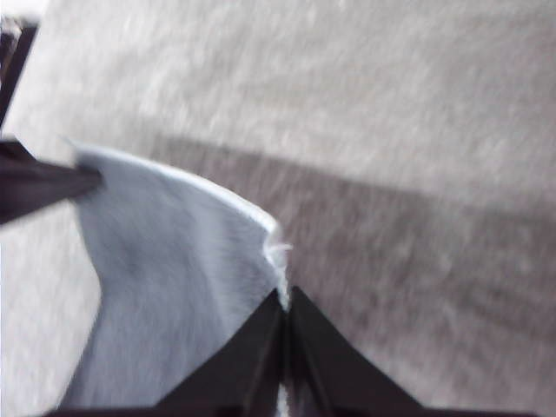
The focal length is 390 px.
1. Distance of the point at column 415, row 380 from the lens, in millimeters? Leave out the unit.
143
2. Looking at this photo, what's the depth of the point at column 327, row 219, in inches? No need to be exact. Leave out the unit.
7
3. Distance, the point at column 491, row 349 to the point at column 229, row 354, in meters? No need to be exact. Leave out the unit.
0.09
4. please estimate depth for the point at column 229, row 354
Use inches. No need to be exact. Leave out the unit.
3
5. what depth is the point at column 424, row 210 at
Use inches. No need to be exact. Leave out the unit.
6
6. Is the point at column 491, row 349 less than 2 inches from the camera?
no
